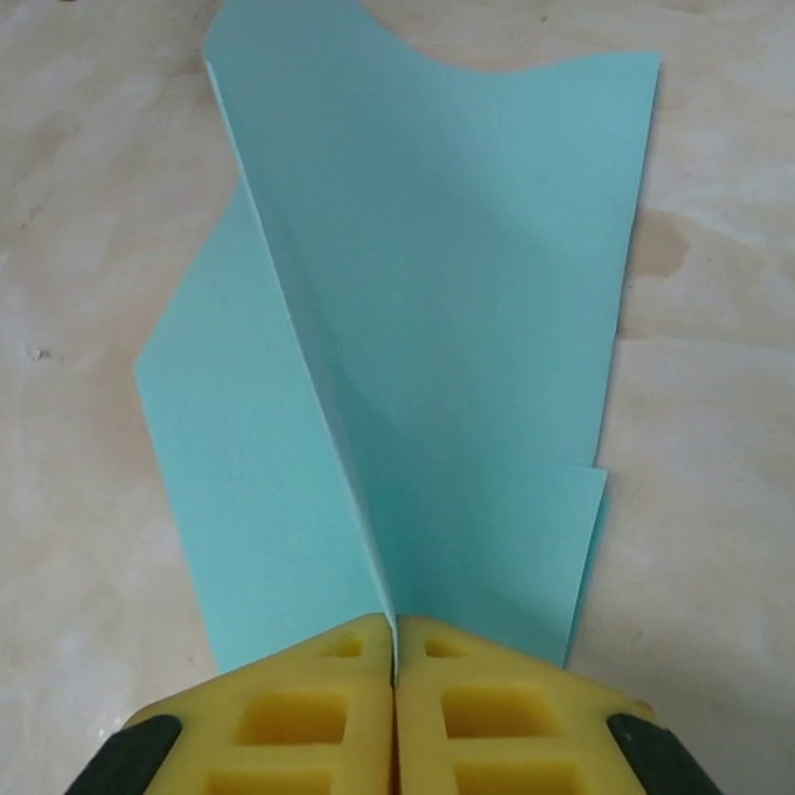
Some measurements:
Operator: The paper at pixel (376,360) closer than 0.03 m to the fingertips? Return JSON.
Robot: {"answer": false}
